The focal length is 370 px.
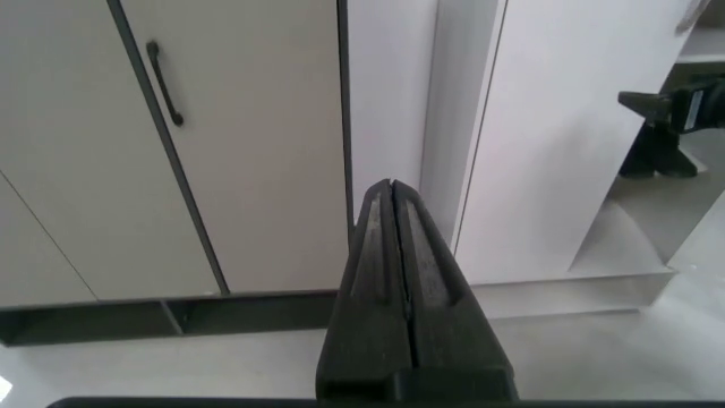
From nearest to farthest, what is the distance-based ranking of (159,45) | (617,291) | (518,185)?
(159,45) < (518,185) < (617,291)

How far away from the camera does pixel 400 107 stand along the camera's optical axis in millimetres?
717

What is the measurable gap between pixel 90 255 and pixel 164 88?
1.068ft

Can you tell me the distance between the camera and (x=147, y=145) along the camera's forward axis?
0.47 meters

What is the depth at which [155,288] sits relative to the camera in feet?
2.05

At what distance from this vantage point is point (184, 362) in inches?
26.73

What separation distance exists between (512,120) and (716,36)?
0.36 m

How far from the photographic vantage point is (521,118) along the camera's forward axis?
48.2 centimetres

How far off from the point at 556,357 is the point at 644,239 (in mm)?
295

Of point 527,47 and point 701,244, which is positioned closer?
point 527,47

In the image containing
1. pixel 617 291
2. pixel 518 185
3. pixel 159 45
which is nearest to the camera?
pixel 159 45

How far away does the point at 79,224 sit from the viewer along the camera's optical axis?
53.6 cm

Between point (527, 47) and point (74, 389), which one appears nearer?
point (527, 47)

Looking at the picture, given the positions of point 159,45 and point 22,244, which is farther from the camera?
point 22,244

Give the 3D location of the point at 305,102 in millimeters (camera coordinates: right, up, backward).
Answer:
(-67, 130, -448)

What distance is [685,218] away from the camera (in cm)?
64.4

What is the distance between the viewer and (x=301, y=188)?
52.0 centimetres

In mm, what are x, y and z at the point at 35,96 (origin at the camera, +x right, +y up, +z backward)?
(-375, 130, -423)

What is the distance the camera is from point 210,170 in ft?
1.62

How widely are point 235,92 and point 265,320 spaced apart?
0.46 m

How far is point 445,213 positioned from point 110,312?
2.171ft

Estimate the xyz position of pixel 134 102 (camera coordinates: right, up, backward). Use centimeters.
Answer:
(-26.7, 12.7, -43.4)

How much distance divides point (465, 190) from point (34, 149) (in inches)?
22.58
